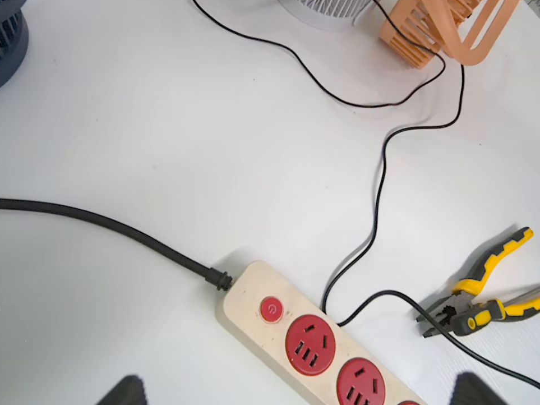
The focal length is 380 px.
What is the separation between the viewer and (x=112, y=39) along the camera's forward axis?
1.149ft

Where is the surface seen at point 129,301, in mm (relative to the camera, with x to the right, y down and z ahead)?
(-96, 64, 276)

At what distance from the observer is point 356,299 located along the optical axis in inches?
12.57

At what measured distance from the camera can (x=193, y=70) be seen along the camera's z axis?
0.361 metres

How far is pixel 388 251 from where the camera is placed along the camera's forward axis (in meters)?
0.344

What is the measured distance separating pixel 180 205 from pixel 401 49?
0.972 ft

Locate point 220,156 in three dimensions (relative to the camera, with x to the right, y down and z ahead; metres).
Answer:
(-0.042, -0.038, 0.335)

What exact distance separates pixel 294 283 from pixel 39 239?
0.186 meters

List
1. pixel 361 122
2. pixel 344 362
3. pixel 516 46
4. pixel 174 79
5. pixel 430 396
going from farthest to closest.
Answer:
pixel 516 46
pixel 361 122
pixel 174 79
pixel 430 396
pixel 344 362

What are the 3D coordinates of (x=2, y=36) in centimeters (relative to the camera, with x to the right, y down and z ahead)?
(-19.0, -11.2, 28.1)

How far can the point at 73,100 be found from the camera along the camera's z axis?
319mm

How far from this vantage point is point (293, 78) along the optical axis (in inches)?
15.35

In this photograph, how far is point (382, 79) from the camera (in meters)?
0.425

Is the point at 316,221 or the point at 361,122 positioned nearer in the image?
the point at 316,221

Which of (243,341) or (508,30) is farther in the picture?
(508,30)

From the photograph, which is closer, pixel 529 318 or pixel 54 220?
pixel 54 220

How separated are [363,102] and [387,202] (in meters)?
0.111

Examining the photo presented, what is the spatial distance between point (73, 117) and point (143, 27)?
11.2cm

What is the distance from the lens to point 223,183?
326mm

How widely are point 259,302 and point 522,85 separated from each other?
478 mm

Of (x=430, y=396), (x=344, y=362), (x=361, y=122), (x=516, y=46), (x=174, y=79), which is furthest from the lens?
(x=516, y=46)

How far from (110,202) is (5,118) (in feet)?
0.325

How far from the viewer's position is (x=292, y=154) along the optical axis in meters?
0.355
